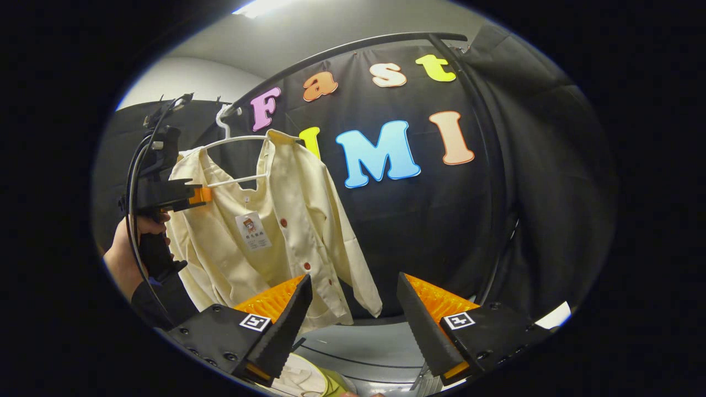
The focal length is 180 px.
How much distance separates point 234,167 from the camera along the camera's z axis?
92.2 cm

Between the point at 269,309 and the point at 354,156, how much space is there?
30.52 inches

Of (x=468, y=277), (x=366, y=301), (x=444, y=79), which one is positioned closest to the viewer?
(x=366, y=301)

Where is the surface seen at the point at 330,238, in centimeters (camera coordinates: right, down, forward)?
(-4.9, 8.4, 35.6)

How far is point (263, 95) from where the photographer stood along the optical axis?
0.841 m

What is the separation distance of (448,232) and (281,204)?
0.795 metres

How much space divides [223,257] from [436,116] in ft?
3.144

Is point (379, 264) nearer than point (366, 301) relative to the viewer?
No

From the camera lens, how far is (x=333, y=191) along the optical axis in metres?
0.358

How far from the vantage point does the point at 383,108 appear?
2.387ft

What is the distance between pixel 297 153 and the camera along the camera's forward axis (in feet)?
1.041

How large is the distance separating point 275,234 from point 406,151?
65.6 cm

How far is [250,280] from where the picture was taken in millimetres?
289

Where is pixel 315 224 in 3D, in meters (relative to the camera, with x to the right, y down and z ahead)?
(-0.077, 0.048, 0.339)

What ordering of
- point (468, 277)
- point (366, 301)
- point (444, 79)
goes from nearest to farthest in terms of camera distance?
point (366, 301), point (444, 79), point (468, 277)

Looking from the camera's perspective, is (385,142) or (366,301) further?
(385,142)

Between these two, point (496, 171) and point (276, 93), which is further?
point (276, 93)

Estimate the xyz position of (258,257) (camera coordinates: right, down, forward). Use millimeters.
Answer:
(-202, 131, 315)

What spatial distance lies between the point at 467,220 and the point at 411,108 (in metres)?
0.676

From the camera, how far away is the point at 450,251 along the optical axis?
801 mm

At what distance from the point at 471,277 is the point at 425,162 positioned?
0.829m

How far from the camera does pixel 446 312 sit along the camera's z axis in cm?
7.3

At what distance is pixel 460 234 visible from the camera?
30.41 inches
